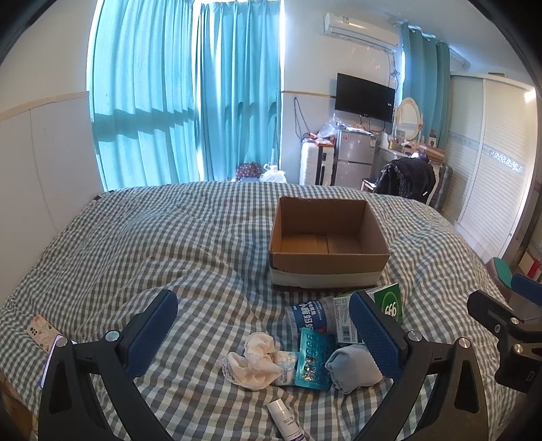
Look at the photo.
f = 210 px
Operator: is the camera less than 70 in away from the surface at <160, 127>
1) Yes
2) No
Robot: 1) Yes
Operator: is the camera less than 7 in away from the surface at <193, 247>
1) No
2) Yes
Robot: 1) No
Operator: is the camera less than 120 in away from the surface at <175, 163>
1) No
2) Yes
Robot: 2) Yes
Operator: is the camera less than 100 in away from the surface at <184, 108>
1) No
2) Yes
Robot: 2) Yes
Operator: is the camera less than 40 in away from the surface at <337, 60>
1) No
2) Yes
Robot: 1) No
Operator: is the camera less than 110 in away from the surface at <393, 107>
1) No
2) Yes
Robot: 2) Yes
